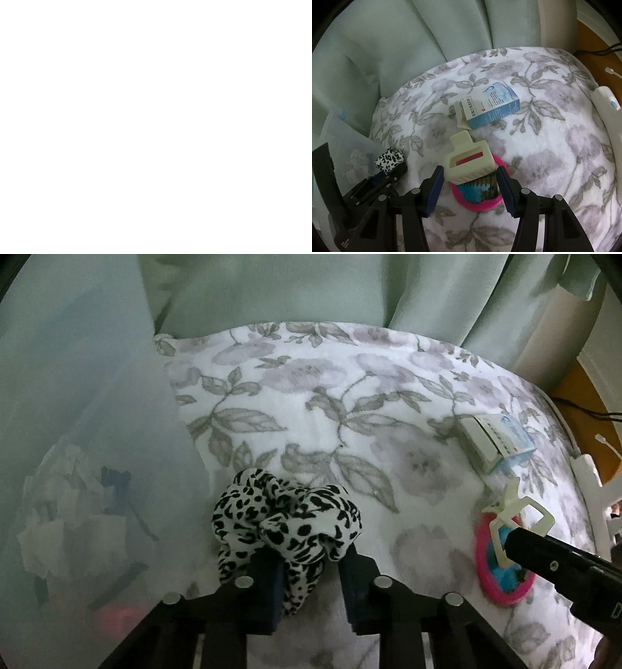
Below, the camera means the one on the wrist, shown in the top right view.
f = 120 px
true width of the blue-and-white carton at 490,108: 4 centimetres.
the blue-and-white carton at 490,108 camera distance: 13 centimetres.
